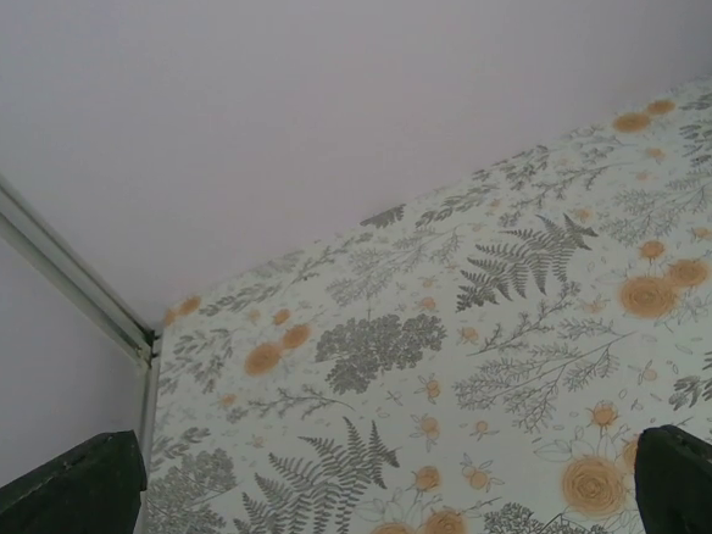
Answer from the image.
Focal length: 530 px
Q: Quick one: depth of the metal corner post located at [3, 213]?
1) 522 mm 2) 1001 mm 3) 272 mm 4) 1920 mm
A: 1) 522 mm
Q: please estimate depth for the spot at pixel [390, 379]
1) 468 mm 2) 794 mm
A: 1) 468 mm
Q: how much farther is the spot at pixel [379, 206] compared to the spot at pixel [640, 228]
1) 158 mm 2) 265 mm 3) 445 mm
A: 1) 158 mm
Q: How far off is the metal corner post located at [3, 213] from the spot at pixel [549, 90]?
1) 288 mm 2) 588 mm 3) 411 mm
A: 2) 588 mm
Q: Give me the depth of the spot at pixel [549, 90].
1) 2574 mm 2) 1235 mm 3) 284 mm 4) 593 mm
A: 4) 593 mm
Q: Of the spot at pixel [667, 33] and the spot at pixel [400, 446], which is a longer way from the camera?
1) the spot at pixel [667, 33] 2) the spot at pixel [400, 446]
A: 1) the spot at pixel [667, 33]
